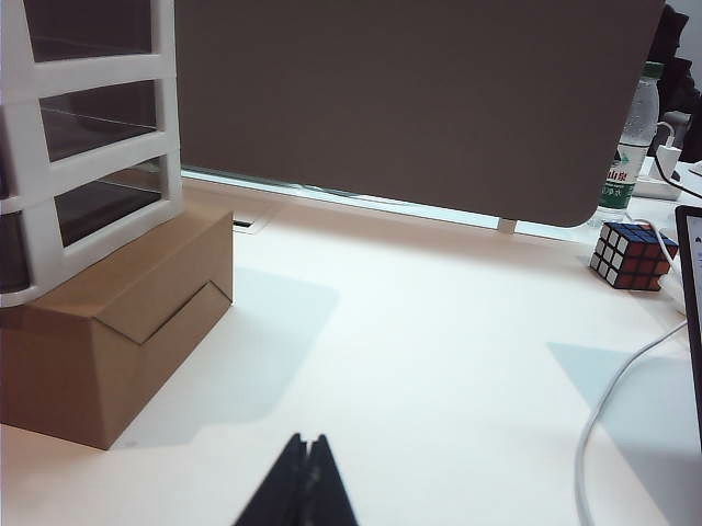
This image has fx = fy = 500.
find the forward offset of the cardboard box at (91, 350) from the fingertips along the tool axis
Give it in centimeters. ~13.3 centimeters
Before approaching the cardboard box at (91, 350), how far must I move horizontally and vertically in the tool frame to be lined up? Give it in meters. 0.132 meters to the left, 0.094 meters down
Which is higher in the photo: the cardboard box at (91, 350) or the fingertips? the cardboard box at (91, 350)
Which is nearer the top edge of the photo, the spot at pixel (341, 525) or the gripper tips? the gripper tips
